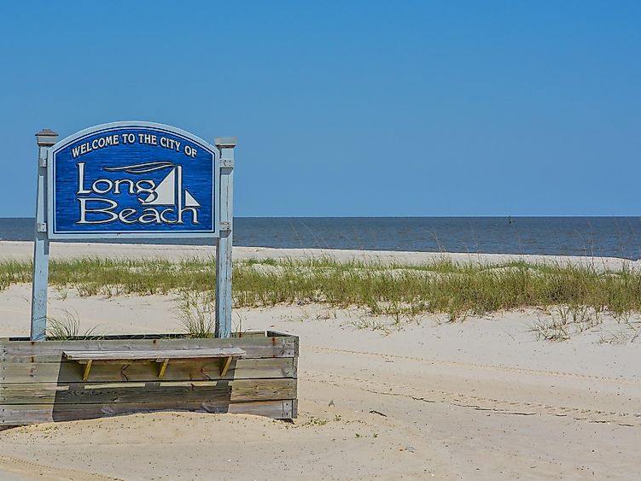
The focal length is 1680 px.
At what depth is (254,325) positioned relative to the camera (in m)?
23.3

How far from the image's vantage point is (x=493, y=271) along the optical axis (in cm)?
2779

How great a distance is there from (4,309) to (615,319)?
10.6 metres

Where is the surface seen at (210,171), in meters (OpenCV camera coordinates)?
(-0.94, -0.59, 14.29)

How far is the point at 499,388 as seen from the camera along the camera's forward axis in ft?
55.6

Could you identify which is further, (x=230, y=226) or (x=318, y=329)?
(x=318, y=329)

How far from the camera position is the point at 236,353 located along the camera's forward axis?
13.3 meters

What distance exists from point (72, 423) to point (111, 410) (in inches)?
13.4

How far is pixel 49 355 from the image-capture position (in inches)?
515

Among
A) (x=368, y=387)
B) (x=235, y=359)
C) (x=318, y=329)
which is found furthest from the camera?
(x=318, y=329)

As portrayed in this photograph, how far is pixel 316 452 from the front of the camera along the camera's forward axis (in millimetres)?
12376

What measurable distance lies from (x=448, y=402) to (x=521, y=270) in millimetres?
10221

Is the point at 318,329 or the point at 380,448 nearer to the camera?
the point at 380,448

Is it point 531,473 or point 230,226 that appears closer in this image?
point 531,473

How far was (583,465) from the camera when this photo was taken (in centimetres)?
1182

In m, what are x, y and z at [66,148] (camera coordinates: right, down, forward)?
(-2.08, -0.75, 13.72)

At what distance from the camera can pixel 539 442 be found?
13079 mm

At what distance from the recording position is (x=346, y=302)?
24.0 meters

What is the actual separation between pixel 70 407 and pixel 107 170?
6.56ft

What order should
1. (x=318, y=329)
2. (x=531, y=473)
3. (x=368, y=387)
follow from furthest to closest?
(x=318, y=329), (x=368, y=387), (x=531, y=473)

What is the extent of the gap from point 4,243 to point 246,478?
231 feet

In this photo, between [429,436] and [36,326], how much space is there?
330cm

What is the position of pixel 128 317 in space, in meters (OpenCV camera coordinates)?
(-2.87, 1.15, 25.06)
